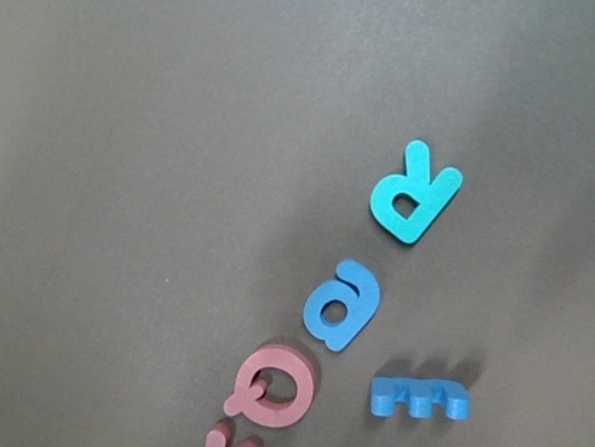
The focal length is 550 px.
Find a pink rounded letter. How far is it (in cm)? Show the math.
Position in the image: (246, 400)
Endpoints: (259, 423), (291, 349)
Span in pixels = sqrt((291 - 259)^2 + (423 - 349)^2) = 81 px
True span ≈ 3.3 cm
Distance from the camera = focal length * true span / span in pixels = 550 * 3.3 / 81 = 22.4 cm
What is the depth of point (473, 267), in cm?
21.6
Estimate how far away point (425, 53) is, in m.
0.210
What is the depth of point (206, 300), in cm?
22.4
